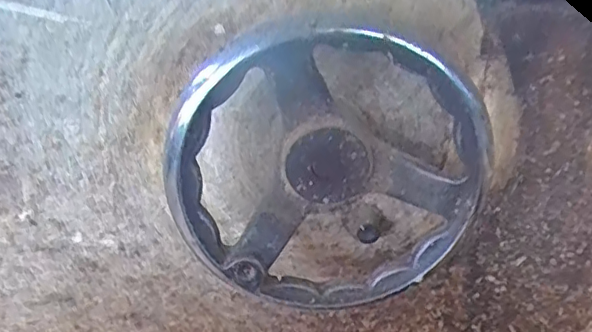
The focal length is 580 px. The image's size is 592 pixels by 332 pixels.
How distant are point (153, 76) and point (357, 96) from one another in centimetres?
10.9

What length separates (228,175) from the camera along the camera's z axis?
13.20 inches

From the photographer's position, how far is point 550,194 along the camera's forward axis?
0.352 m

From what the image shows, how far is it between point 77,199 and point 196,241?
3.62 inches

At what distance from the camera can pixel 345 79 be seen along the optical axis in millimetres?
311

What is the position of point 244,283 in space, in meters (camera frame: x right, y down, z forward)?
(-0.027, 0.061, 0.303)

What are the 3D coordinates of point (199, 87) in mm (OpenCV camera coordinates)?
(-41, -33, 246)

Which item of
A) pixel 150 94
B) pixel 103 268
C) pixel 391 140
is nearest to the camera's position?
pixel 150 94

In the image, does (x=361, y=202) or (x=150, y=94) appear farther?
(x=361, y=202)

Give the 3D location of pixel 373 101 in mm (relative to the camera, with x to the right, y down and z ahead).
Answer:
(43, -36, 321)

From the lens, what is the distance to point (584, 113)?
0.330m

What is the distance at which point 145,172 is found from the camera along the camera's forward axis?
328 mm

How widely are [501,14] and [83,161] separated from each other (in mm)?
238

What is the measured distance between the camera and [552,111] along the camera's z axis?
0.329 metres

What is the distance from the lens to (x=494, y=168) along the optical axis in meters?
0.340

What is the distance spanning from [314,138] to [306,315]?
150mm

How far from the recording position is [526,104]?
1.073 ft

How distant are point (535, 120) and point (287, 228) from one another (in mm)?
155

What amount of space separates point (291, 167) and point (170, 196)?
6.3cm

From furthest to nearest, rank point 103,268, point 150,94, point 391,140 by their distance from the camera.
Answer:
1. point 103,268
2. point 391,140
3. point 150,94

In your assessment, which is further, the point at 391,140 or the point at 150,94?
the point at 391,140

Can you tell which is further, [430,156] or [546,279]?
[546,279]

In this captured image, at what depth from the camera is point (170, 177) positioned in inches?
10.79
